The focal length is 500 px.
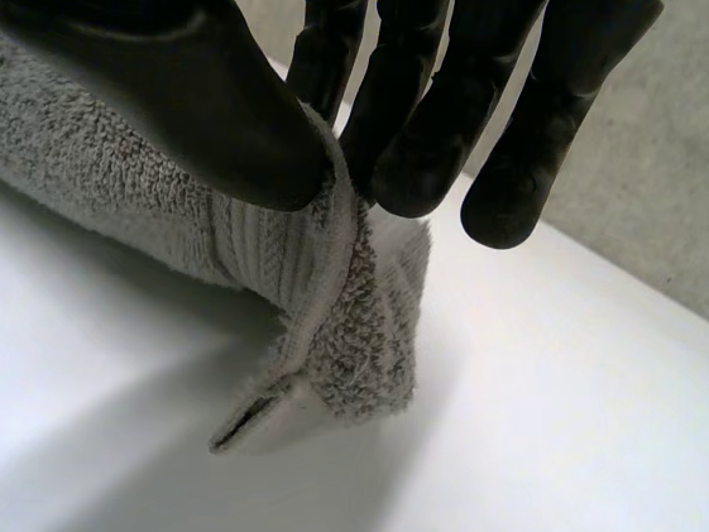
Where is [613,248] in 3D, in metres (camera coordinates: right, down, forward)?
(0.321, -0.022, 0.621)

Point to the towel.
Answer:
(325, 293)

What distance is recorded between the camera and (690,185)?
0.57 metres

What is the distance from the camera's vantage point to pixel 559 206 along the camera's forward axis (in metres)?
0.64

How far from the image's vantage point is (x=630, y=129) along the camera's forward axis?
0.58 meters

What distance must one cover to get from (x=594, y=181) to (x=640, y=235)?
0.09 metres

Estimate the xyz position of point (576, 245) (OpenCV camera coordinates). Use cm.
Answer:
(27.4, -2.5, 61.8)

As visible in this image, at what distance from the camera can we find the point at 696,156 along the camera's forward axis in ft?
1.83

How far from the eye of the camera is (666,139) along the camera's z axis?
567mm

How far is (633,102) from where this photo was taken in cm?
57.1

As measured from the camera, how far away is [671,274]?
60.1cm

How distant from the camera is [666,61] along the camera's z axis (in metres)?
0.55
